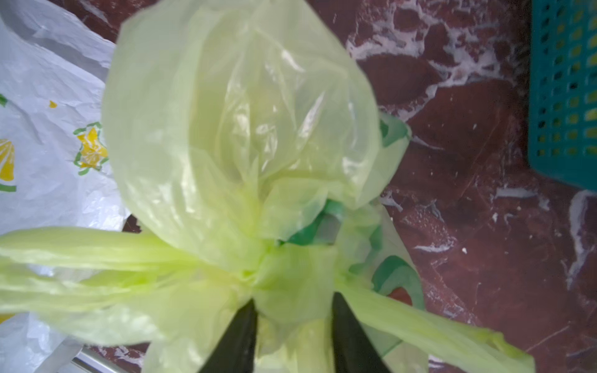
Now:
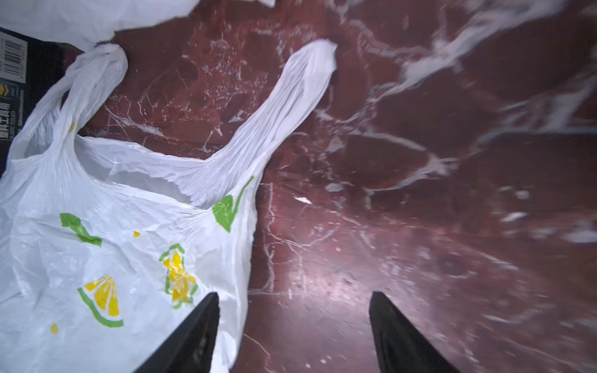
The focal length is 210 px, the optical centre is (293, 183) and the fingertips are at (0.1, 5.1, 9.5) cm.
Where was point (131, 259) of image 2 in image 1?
[39, 131]
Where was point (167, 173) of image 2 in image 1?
[102, 58]
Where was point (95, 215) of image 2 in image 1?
[6, 72]
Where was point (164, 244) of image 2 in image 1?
[82, 121]
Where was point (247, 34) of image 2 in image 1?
out of view
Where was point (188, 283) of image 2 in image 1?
[100, 157]
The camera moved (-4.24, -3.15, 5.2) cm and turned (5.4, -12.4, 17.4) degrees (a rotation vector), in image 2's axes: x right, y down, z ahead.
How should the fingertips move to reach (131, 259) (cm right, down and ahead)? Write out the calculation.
Match in image 1: (39, 131)
Lens distortion: small, but non-square pixels can throw off triangulation
Estimated depth: about 22.6 cm
Right of the camera: about -17.5 cm
Down from the camera: about 7.6 cm
Offset = (right, down, depth) - fingertips = (-17.5, 7.6, 22.6) - (0.1, 5.1, 9.5) = (-17.6, 2.5, 13.1) cm
Between the fingers? no
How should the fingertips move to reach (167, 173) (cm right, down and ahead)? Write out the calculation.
Match in image 1: (102, 58)
Lens distortion: small, but non-square pixels can throw off triangulation
Estimated depth: about 20.6 cm
Right of the camera = (x - centre x) * depth / focal length = (167 - 293) * 20.6 / 210 = -12.4 cm
Down from the camera = (y - centre y) * depth / focal length = (173 - 183) * 20.6 / 210 = -1.0 cm
Offset = (right, down, depth) - fingertips = (-12.4, -1.0, 20.6) - (0.1, 5.1, 9.5) = (-12.5, -6.1, 11.1) cm
Between the fingers? no
